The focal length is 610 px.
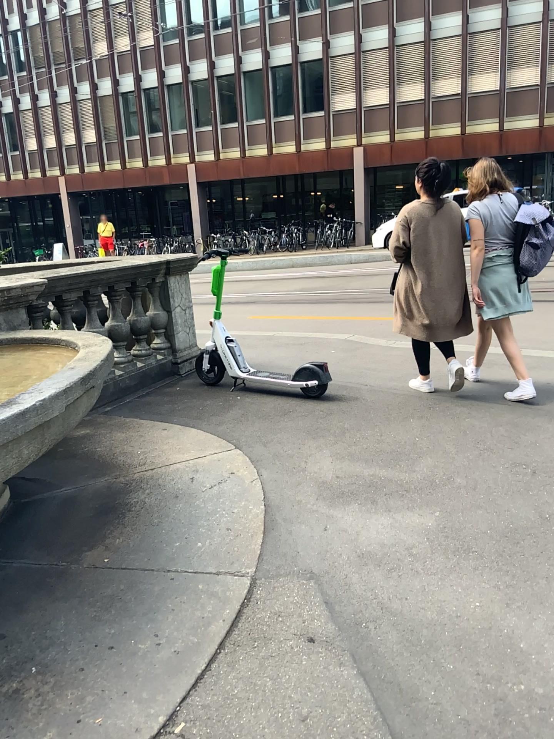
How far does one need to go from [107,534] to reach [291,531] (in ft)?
2.76

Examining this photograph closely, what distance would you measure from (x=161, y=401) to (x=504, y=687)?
3307mm

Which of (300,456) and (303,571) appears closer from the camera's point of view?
(303,571)

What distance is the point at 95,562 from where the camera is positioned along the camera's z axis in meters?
2.57

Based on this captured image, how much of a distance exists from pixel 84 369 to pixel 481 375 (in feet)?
10.4

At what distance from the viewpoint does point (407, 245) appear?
169 inches

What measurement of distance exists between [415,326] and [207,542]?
2433 mm

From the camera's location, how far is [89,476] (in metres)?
3.42

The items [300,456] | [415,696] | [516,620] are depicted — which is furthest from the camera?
[300,456]

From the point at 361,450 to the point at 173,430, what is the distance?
1.28 metres

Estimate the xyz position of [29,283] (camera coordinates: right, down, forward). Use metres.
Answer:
(-1.55, -0.49, 3.86)

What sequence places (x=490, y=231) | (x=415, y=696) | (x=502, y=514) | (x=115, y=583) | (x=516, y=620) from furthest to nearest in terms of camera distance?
(x=490, y=231)
(x=502, y=514)
(x=115, y=583)
(x=516, y=620)
(x=415, y=696)

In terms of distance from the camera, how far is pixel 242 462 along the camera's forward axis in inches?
139

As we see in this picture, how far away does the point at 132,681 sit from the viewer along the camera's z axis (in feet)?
6.30

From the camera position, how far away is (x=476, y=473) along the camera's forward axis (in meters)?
3.17

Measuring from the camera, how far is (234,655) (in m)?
2.02

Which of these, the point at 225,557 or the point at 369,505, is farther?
the point at 369,505

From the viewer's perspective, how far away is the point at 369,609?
221cm

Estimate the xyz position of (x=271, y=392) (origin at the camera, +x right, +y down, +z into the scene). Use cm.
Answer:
(-3, 24, 473)

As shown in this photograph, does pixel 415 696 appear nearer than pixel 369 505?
Yes

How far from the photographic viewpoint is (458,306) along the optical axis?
172 inches

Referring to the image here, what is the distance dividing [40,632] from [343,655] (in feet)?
3.50

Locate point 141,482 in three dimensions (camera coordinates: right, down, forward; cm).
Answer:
(-73, 65, 332)
